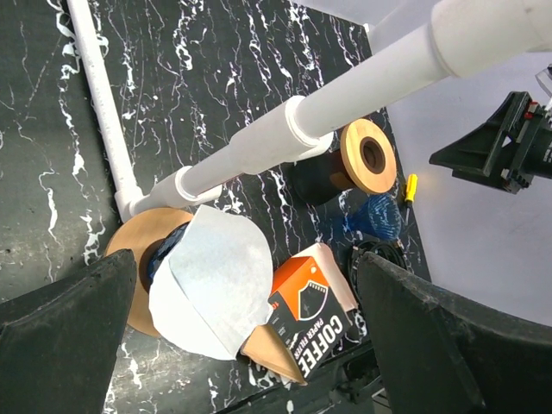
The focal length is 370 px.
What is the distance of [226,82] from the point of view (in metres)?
0.627

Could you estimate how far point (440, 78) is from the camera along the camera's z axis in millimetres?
169

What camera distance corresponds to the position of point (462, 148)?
0.488m

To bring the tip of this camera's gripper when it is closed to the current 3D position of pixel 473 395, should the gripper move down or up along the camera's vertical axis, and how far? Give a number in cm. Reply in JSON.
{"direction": "down", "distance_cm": 1.7}

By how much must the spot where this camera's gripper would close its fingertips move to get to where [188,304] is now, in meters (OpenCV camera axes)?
(-0.049, 0.049, 0.107)

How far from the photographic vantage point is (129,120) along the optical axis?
0.501m

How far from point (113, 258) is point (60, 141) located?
38.8 cm

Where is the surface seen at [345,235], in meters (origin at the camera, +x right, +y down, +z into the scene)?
(0.132, 0.054, 0.727)

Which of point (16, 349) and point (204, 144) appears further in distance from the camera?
point (204, 144)

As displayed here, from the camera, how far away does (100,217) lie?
1.466 feet

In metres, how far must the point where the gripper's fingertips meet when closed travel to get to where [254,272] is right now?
0.148

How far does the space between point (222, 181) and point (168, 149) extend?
262mm

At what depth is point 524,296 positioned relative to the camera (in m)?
0.777

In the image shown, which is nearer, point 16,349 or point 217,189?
point 16,349

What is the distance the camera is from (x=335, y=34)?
2.847 ft

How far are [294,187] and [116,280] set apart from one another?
0.557 m

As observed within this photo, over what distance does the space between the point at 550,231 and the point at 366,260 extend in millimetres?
766

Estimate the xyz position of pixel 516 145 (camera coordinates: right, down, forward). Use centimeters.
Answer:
(29.1, -7.5, 46.9)

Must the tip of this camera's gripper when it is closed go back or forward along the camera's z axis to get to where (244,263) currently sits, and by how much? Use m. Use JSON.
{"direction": "forward", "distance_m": 0.140}

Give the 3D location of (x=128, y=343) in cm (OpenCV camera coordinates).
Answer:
(-17.8, 16.5, 43.5)

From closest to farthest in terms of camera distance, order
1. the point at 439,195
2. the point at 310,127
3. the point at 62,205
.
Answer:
1. the point at 310,127
2. the point at 62,205
3. the point at 439,195

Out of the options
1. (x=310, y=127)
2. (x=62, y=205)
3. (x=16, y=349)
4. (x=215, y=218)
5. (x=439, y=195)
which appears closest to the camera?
(x=16, y=349)

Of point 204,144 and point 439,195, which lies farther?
point 439,195

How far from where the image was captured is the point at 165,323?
246 millimetres

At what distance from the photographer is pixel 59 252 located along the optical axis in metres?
0.409

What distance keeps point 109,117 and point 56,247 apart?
0.171 metres

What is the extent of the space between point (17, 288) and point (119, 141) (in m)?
0.204
